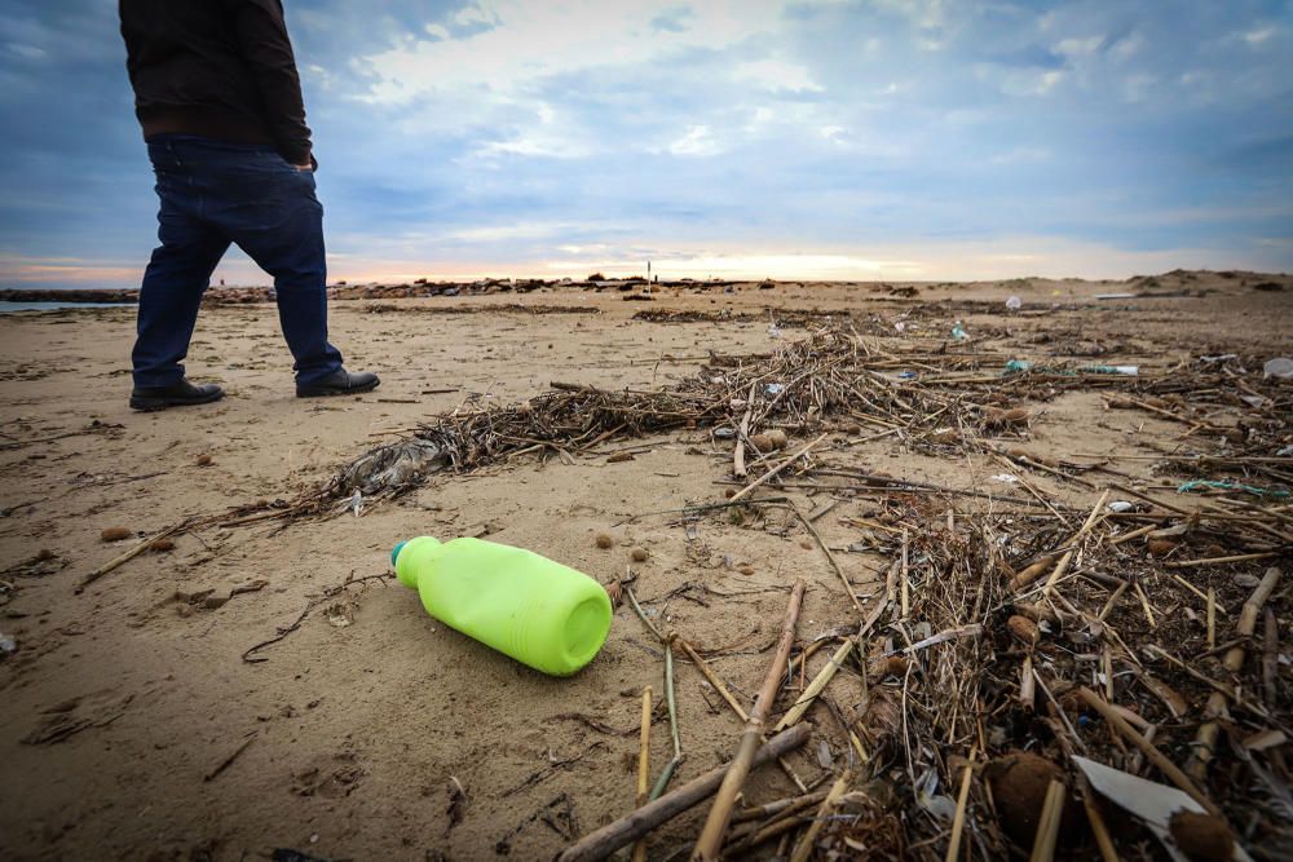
Measured in 3D, the distance from the bamboo cane located at (1232, 668) to the green plastic bottle located at (510, 599) is 0.75 m.
Comparing the black shoe located at (175, 396) with the bamboo cane located at (1232, 668), the object at greater depth is the black shoe.
distance from the black shoe located at (175, 396) to pixel (295, 308) is roughly 0.39 m
Between pixel (295, 308) and the green plastic bottle, the one that comes first in depth is the green plastic bottle.
The real-world distance between pixel (150, 73) and pixel (151, 343) is approximately 0.67 m.
